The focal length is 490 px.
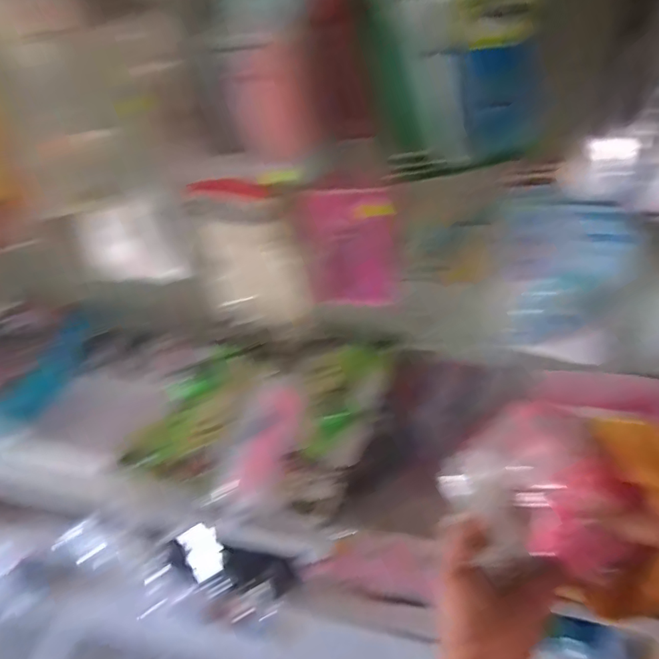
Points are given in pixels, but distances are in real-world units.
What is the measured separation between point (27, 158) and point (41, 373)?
0.339m

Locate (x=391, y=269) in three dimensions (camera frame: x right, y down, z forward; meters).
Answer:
(0.079, -0.076, 0.611)

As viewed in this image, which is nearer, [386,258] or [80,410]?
[386,258]

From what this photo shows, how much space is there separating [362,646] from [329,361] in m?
0.796

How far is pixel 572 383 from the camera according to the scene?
0.638 metres

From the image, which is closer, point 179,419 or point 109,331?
point 179,419

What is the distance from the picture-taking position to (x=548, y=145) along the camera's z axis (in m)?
0.412

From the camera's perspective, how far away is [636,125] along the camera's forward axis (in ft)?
1.132

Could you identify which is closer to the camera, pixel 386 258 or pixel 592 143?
pixel 592 143

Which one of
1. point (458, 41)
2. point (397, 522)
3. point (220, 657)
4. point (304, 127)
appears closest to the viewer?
point (458, 41)

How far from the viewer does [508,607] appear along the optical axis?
334mm

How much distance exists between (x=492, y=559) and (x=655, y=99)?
0.329 metres

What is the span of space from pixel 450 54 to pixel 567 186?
176 millimetres

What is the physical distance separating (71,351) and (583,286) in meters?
0.705

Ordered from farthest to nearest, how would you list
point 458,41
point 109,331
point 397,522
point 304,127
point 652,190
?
point 109,331, point 397,522, point 304,127, point 652,190, point 458,41

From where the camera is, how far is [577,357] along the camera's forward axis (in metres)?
0.482

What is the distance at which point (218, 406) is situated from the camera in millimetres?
609

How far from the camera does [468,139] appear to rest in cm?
33.7

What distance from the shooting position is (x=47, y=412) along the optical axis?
0.758m

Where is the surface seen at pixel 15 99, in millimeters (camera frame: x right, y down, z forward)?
(-346, -254, 536)

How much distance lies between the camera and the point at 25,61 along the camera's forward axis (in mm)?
527

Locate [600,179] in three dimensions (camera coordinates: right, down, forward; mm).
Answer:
(215, -119, 386)

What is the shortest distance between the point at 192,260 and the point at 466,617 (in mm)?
490
